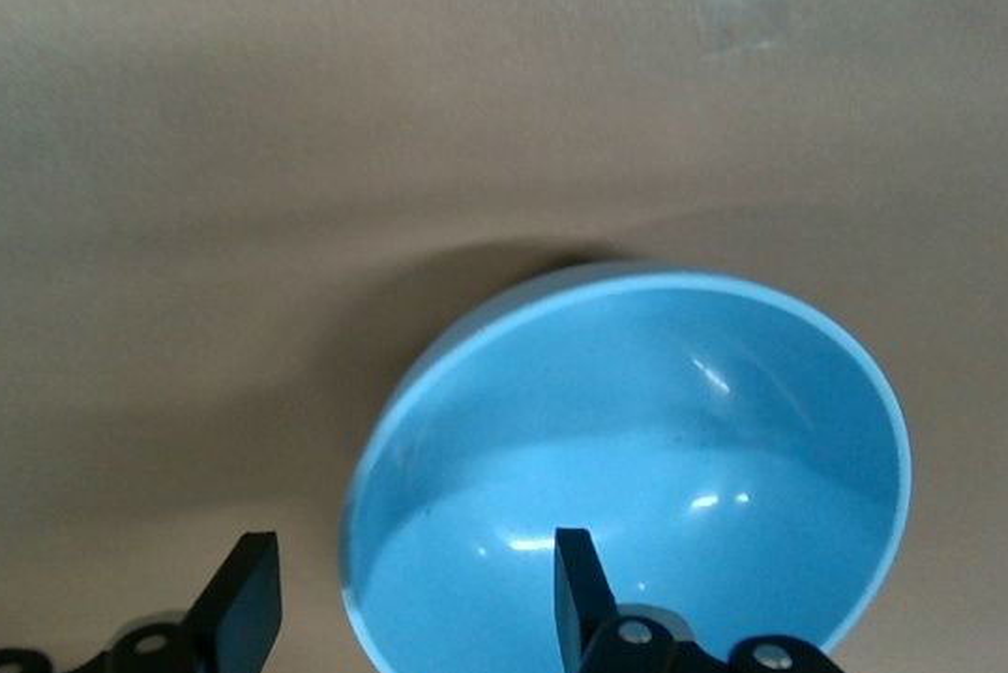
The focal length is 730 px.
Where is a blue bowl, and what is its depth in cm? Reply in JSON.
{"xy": [692, 417], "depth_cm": 20.4}
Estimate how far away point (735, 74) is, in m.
0.19
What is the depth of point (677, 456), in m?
0.21
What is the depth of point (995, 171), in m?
0.20
